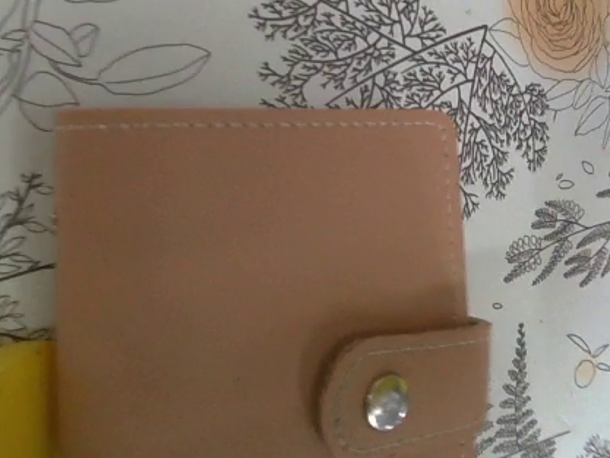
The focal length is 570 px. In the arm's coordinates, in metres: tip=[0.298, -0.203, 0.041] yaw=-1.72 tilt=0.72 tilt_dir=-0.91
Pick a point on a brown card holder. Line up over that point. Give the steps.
Brown card holder: pixel (262, 264)
Spot straight below the gripper: (340, 359)
Offset right in the image ≈ -0.013 m
Offset up in the image ≈ 0.017 m
Image right, in the arm's axes = (cos(yaw), sin(yaw)) = (cos(-1.72), sin(-1.72)) = (-0.149, -0.989)
Image up, in the arm's axes = (-sin(yaw), cos(yaw)) = (0.989, -0.149)
Move = offset right * image right + offset up * image up = -0.013 * (-0.149, -0.989) + 0.017 * (0.989, -0.149) = (0.019, 0.010) m
Target = tip + move = (0.298, -0.203) + (0.019, 0.010) = (0.317, -0.193) m
Distance to move = sqrt(0.019^2 + 0.010^2) = 0.021 m
Lined up before the move (within 0.02 m)? 0.021 >= 0.02, so no
